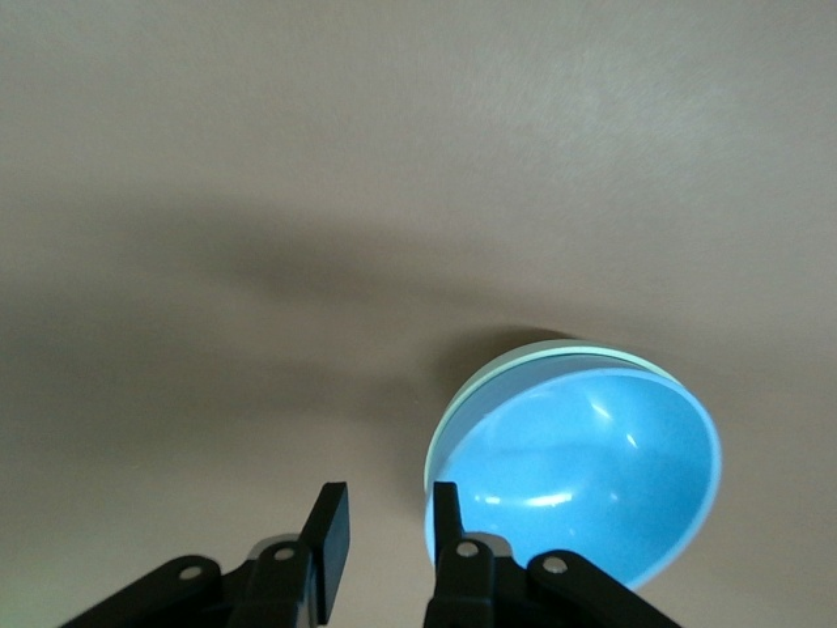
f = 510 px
The blue bowl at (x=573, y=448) is positioned to the gripper's right.
The forward offset of the blue bowl from the gripper's fingertips along the tool axis is 0.104 metres.
